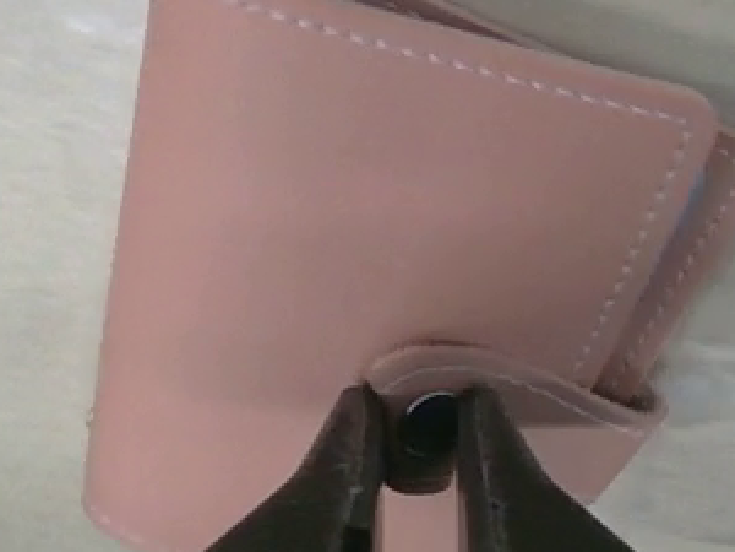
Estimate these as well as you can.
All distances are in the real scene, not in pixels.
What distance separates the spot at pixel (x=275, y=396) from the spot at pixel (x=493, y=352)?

~1.3 inches

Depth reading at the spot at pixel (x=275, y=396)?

~6.1 inches

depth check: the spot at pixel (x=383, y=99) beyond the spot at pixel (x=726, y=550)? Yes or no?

no

